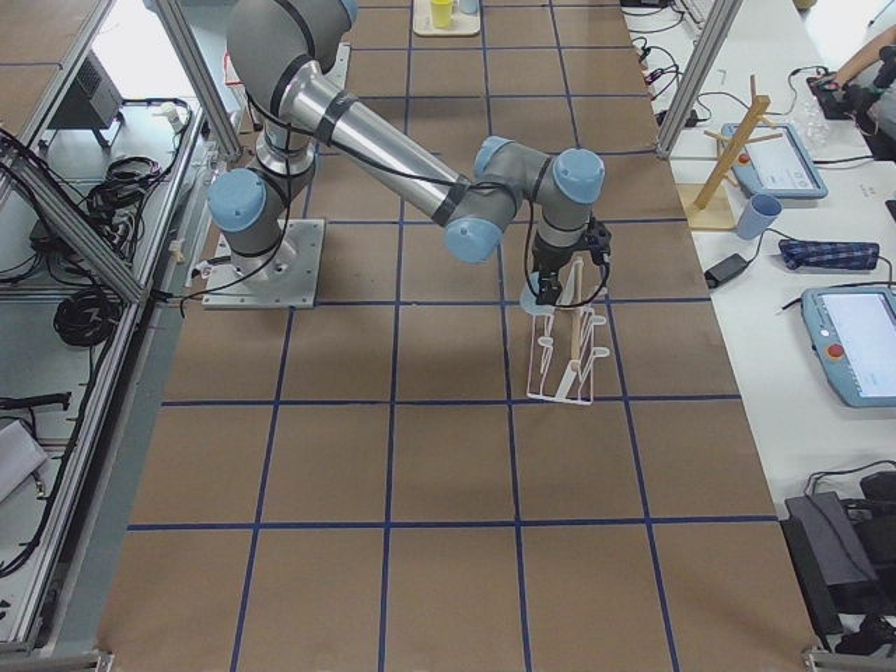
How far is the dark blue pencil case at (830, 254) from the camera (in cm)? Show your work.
Actual size ≈ 23.2 cm
Edge pixels: (781, 254), (878, 254)
Size in the image = 878 − 781 = 97 px
Focal length ≈ 520 px
Depth = focal length × actual size ÷ size in the image = 520 × 23.2 ÷ 97 = 124.4 cm
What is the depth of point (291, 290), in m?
1.18
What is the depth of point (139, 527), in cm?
94.2
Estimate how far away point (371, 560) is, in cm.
91.3
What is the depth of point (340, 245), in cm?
126.1
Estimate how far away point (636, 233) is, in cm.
127.5
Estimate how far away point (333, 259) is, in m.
1.24
